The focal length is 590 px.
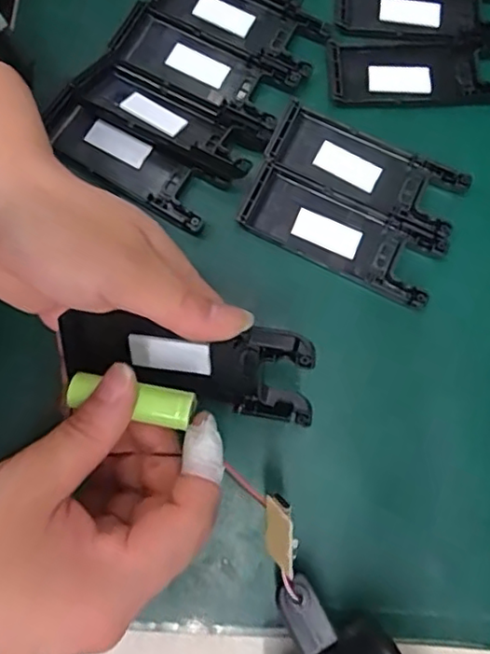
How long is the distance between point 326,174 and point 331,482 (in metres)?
0.15

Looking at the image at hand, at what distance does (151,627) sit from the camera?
29.0 centimetres

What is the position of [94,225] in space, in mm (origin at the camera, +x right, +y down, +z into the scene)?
(-54, -38, 209)

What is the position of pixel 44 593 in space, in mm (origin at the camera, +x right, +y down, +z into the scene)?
(-60, 76, 192)

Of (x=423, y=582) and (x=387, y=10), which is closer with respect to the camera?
(x=423, y=582)

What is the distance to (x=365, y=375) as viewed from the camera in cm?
30.7

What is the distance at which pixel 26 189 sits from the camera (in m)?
0.20

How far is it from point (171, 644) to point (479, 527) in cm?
14.8

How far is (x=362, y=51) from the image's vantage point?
1.053 feet

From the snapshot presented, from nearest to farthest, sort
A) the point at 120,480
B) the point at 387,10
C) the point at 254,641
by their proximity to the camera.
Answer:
the point at 120,480 → the point at 254,641 → the point at 387,10

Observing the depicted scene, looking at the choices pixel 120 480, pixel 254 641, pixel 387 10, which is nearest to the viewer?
pixel 120 480

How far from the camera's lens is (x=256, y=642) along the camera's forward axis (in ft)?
0.95

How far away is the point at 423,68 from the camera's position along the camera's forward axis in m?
0.32

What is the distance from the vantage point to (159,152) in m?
0.31

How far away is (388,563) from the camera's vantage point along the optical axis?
11.68 inches

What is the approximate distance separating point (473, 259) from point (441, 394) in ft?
0.23

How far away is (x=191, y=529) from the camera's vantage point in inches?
8.14

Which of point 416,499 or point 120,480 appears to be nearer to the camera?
point 120,480

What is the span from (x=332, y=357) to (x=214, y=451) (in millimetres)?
105

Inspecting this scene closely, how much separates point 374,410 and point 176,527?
134 mm

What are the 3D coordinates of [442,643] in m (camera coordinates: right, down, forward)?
(0.086, 0.133, 0.292)

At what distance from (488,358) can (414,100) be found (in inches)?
5.70
